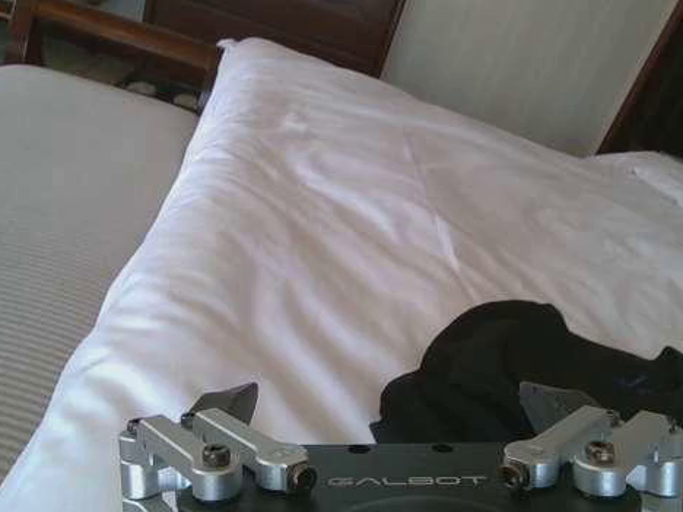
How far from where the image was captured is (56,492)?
0.913 ft

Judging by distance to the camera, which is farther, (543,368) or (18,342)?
(18,342)

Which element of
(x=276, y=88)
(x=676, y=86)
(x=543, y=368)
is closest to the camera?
(x=543, y=368)

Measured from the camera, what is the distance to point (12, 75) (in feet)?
3.931

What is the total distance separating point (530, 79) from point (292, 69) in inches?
101.63

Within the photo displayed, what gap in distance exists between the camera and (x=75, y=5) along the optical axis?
52.55 inches

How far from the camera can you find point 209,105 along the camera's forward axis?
3.652 ft

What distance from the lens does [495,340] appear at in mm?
433

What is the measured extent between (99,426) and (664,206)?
1325 millimetres

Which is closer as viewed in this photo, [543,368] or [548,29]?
[543,368]

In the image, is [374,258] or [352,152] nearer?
[374,258]

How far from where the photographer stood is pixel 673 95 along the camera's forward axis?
3263 millimetres

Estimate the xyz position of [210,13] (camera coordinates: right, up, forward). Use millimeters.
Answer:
(-602, 1121, 2682)

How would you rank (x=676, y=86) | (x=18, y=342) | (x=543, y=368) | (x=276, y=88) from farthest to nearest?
(x=676, y=86)
(x=276, y=88)
(x=18, y=342)
(x=543, y=368)

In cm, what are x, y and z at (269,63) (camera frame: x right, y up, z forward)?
(-15.1, 40.5, 121.9)

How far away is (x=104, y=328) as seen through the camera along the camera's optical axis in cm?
41.8

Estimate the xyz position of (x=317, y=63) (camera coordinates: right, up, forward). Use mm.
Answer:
(-54, 442, 1326)

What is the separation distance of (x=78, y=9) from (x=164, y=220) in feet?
3.318

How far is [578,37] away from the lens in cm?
329.6

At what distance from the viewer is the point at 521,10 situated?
10.548ft

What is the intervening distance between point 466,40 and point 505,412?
323.6 centimetres

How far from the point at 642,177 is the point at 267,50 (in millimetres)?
1059

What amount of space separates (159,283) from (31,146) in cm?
64.5
